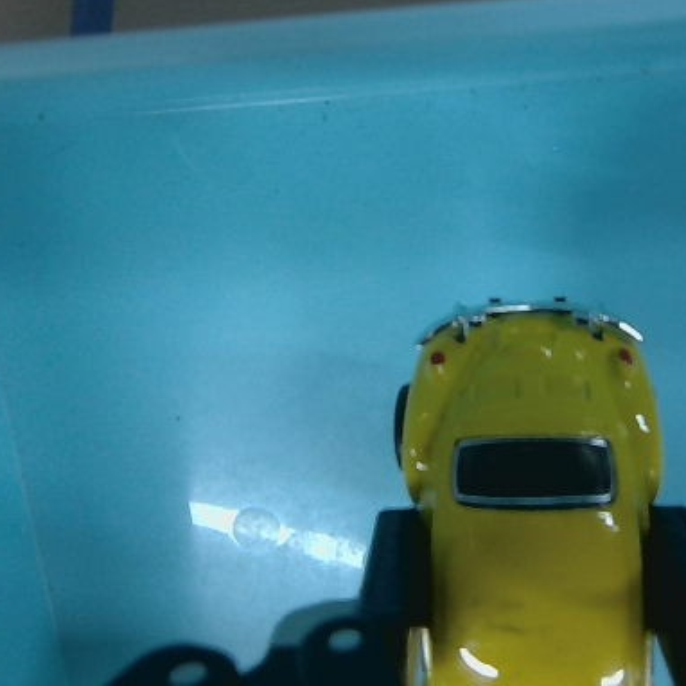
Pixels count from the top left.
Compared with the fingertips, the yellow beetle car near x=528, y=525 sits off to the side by 2 millimetres left.
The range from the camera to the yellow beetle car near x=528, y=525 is 138 millimetres.
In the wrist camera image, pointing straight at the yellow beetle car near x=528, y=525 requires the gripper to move up.
